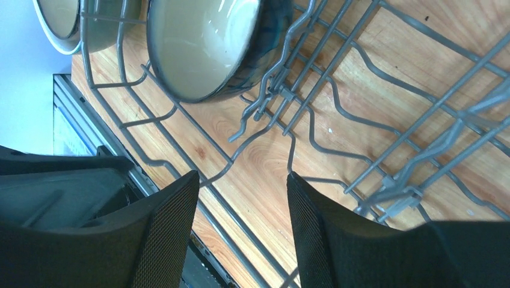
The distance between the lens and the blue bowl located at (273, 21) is 0.13 m.
